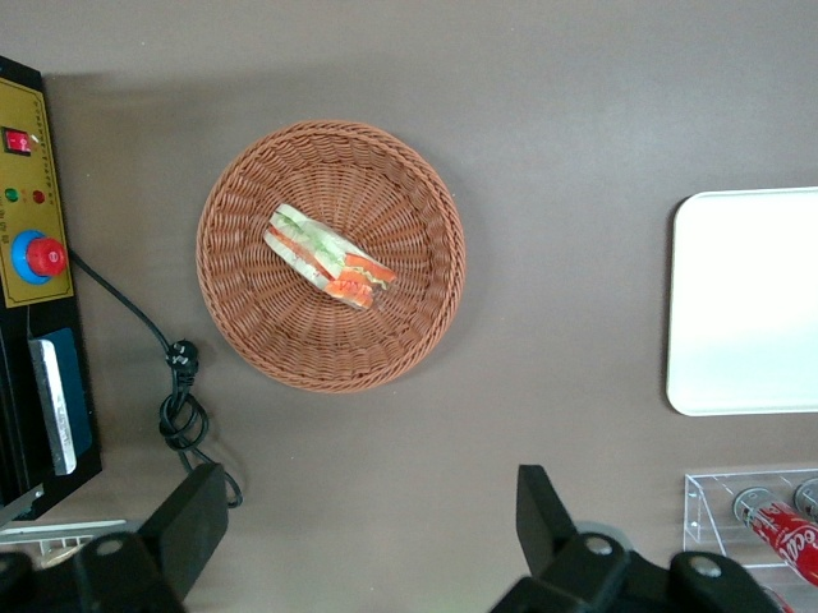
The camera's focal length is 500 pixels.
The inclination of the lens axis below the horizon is 81 deg.
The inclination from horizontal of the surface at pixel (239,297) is 54 deg.
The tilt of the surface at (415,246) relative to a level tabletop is 2 deg.
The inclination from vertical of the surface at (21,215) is 4 deg.
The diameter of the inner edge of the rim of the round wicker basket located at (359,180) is 27.4 cm.
